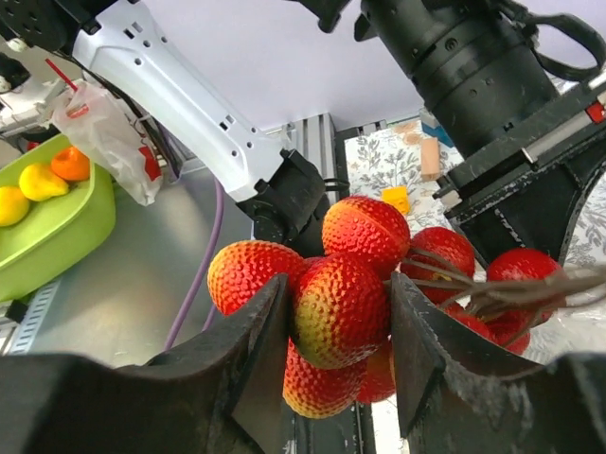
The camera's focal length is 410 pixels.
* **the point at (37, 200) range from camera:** 861 millimeters.
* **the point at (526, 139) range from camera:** 177 millimeters.
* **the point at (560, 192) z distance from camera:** 193 millimeters.
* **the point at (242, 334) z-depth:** 90 millimeters.
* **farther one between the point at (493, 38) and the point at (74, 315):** The point at (74, 315).
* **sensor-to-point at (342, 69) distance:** 679 millimeters.
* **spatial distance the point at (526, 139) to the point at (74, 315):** 644 millimeters.
